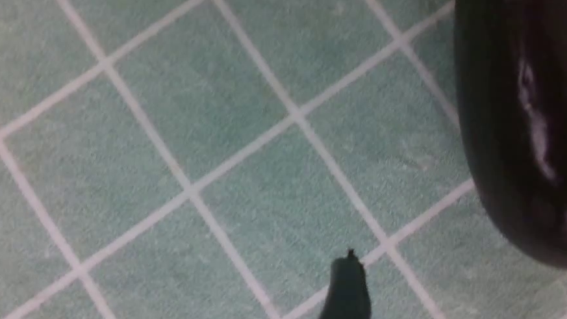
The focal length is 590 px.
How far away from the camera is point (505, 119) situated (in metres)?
0.154

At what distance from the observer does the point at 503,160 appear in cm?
15.5

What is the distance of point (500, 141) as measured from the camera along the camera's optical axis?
0.156 metres

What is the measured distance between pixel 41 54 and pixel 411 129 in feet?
0.387

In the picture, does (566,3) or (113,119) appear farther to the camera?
(113,119)

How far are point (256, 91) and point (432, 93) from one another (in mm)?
55

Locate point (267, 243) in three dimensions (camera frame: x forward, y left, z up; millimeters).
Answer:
(178, 5, -26)

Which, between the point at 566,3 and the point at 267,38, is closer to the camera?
the point at 566,3

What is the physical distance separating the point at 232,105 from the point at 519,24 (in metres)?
0.085

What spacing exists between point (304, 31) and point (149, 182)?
0.223 feet

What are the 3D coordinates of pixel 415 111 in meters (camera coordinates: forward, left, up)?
(0.184, -0.041, 0.015)

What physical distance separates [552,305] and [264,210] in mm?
91

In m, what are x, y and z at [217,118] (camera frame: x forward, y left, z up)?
(0.183, 0.020, 0.013)

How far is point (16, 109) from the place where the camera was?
18.4cm

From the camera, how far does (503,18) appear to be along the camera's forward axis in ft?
0.502

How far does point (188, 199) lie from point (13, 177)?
0.176 ft

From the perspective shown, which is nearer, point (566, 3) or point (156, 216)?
point (566, 3)

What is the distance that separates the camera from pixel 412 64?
0.186m

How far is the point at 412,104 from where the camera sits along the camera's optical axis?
0.605 ft

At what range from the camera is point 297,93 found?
0.606ft

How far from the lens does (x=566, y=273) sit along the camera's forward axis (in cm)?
17.8
